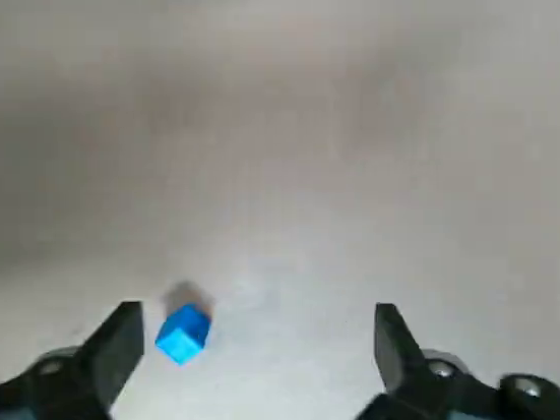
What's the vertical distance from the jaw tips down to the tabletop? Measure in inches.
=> Roughly 2.4 inches.
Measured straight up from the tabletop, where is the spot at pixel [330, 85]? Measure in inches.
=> Roughly 0.0 inches.
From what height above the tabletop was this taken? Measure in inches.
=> Roughly 7.4 inches.
